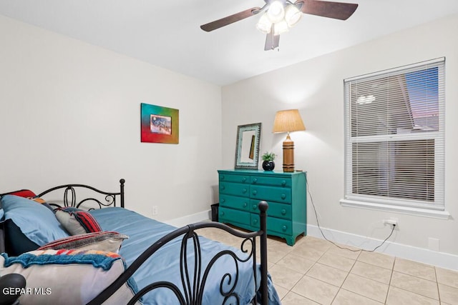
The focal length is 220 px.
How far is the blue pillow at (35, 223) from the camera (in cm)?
118.6
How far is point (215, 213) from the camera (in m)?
3.725
